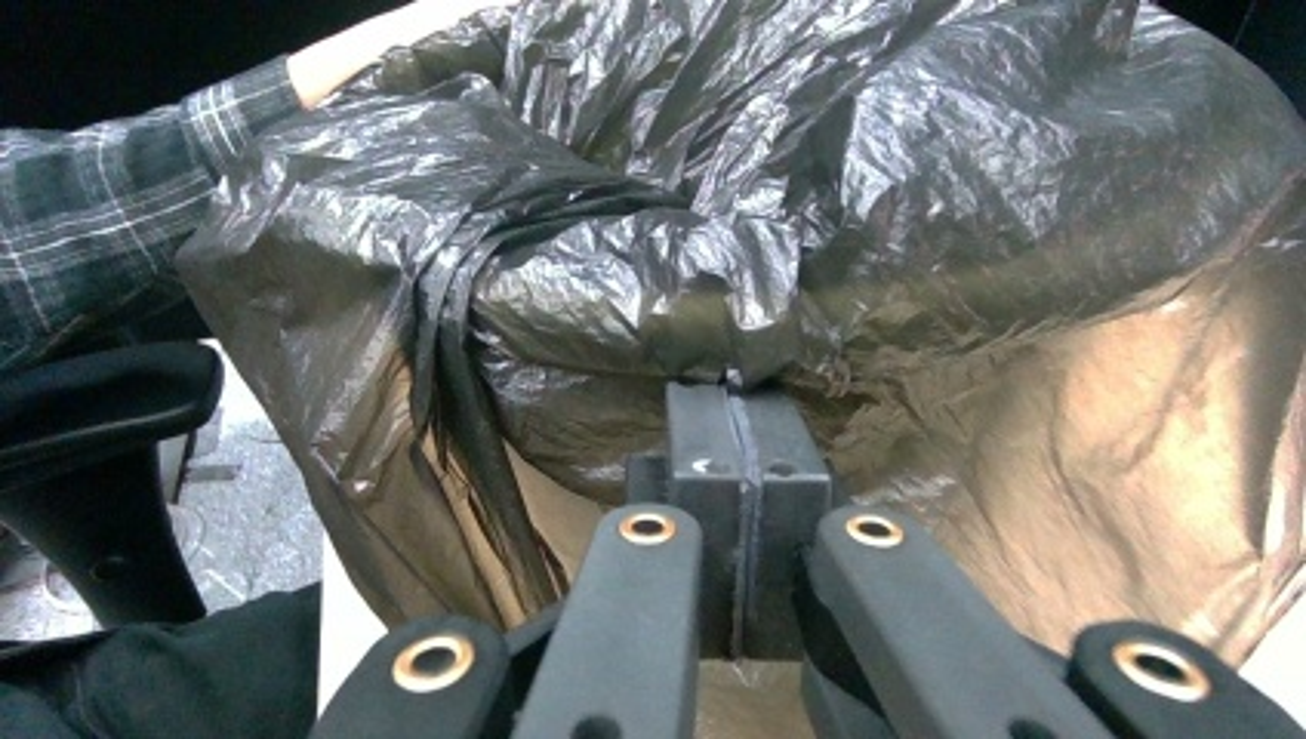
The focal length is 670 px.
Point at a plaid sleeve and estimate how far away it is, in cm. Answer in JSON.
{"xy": [106, 186], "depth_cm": 32.9}
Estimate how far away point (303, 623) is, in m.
0.375
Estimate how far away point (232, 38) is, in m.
0.898
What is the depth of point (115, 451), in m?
0.399
